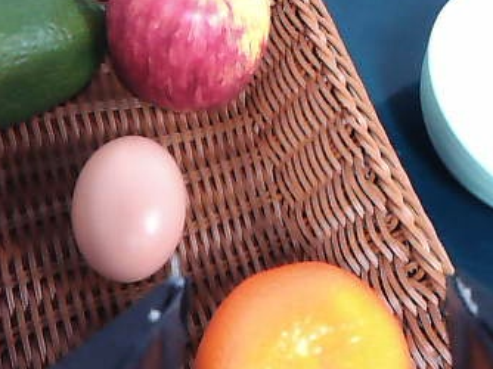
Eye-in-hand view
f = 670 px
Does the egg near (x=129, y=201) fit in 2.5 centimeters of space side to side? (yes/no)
No.
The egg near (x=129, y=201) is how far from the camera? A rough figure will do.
10 inches.
